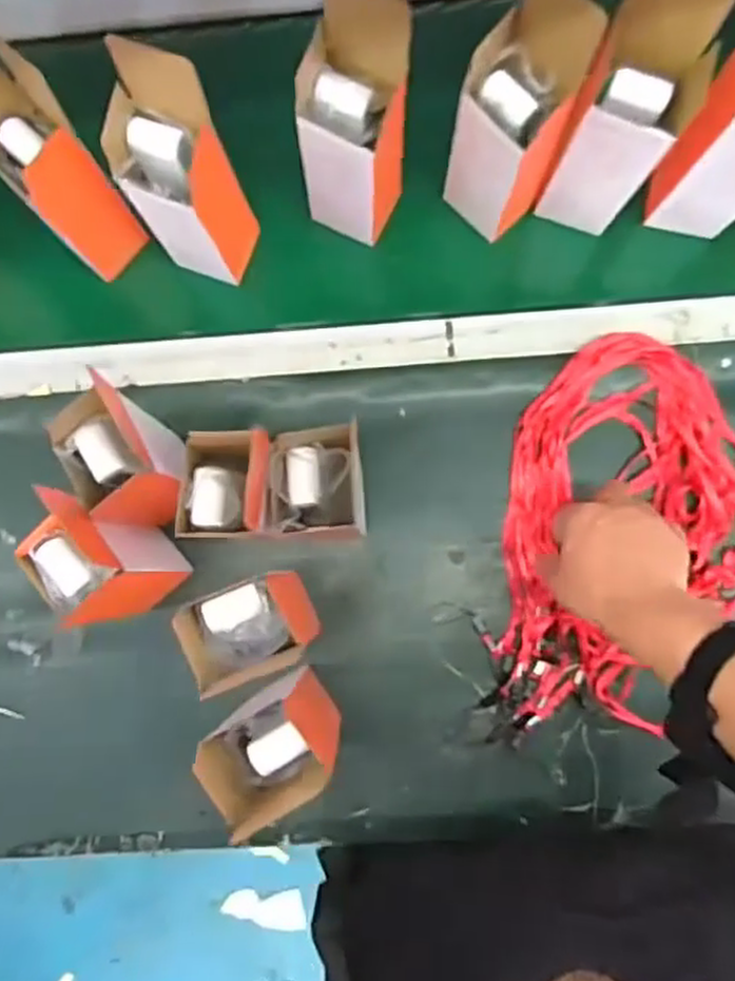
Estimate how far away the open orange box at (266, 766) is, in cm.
58.4
